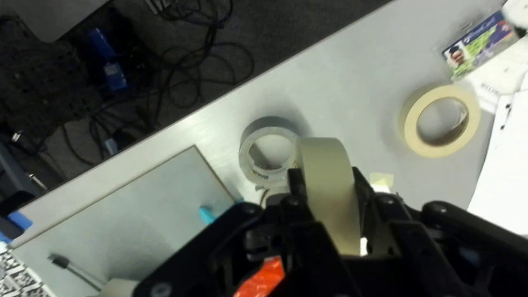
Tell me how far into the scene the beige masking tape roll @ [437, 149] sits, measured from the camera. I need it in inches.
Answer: 19.4
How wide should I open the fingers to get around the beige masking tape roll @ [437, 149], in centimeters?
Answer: 12.0
